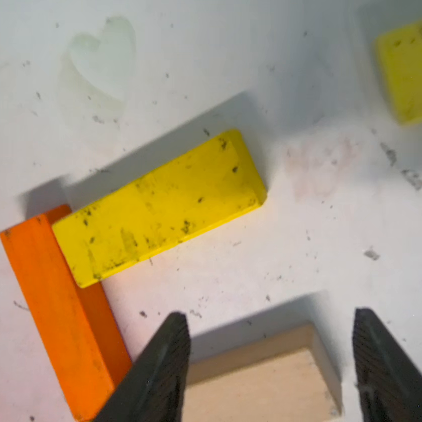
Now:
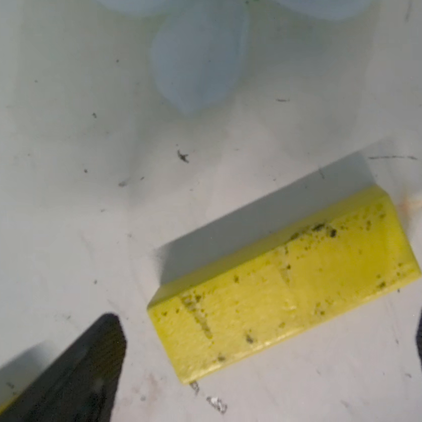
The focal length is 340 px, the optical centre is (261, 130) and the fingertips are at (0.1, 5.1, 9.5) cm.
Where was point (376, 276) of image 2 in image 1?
out of view
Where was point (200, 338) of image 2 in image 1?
out of view
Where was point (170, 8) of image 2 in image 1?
out of view
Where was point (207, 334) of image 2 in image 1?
out of view
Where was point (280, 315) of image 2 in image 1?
out of view
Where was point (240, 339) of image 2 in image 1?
out of view
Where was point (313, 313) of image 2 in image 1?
out of view
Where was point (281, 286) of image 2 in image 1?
out of view
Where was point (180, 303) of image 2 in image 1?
[417, 32]
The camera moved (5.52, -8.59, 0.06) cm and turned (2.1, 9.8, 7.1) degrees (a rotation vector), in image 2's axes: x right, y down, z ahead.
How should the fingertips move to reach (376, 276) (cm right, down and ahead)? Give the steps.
In image 1: out of view, so can't triangulate
Depth ≈ 11.5 cm
Right of the camera ≈ 3.9 cm
Down from the camera ≈ 4.6 cm
Offset = (right, down, depth) - fingertips = (3.9, 4.6, 11.5) - (0.1, 5.1, 9.5) = (3.8, -0.5, 2.0) cm
Is that point where the fingertips would close? no
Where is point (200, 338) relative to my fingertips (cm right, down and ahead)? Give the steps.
In image 1: out of view, so can't triangulate
Depth ≈ 11.8 cm
Right of the camera ≈ -2.2 cm
Down from the camera ≈ 6.7 cm
Offset = (right, down, depth) - fingertips = (-2.2, 6.7, 11.8) - (0.1, 5.1, 9.5) = (-2.3, 1.6, 2.3) cm
Is that point where the fingertips would close? no
